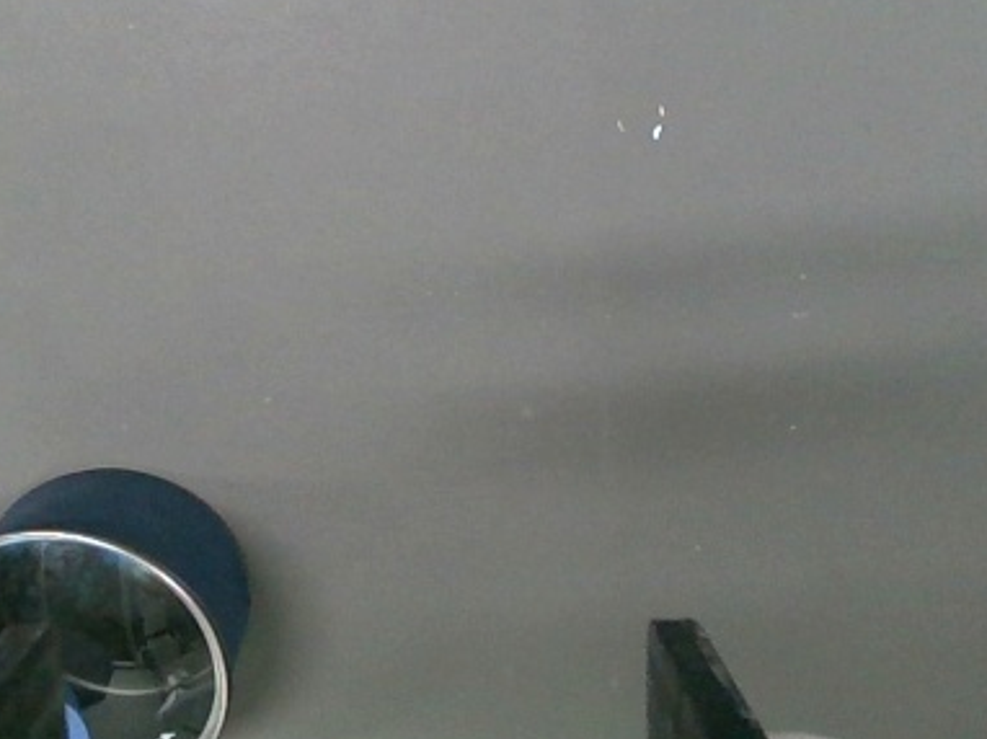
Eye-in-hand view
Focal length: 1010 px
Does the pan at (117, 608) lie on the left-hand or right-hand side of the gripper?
Left

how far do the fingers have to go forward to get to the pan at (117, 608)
34.9 centimeters

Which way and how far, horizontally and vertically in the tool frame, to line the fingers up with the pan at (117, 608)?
Left: 15.0 centimeters and down: 12.6 centimeters

